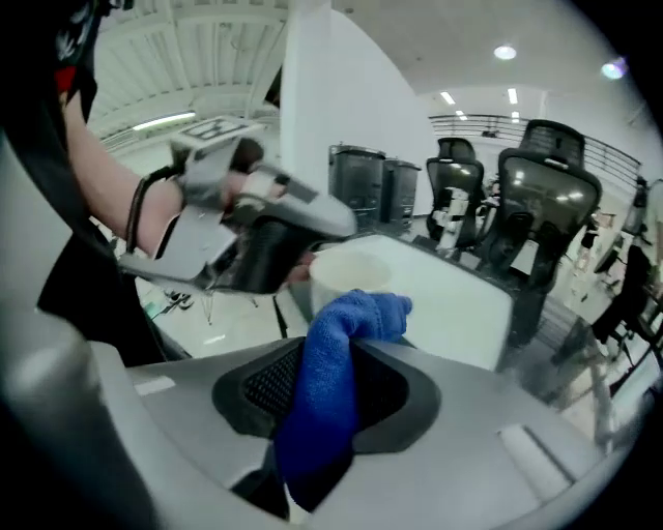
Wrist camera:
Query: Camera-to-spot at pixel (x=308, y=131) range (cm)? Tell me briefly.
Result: About 77.9 cm from the camera.
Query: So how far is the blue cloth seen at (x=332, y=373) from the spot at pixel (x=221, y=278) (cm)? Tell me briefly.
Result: roughly 11.2 cm
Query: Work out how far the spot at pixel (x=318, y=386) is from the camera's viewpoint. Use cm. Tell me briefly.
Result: 7.8 cm.
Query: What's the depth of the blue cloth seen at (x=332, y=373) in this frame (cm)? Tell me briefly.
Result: That's 8.2 cm.
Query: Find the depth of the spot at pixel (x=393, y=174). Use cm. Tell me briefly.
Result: The depth is 160.9 cm.
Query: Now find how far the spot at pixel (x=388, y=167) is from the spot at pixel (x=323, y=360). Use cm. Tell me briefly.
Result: It comes to 203.9 cm.
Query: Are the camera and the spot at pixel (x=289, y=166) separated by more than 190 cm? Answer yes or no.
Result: no
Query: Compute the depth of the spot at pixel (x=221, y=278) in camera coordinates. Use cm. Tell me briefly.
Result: Its depth is about 11.6 cm.
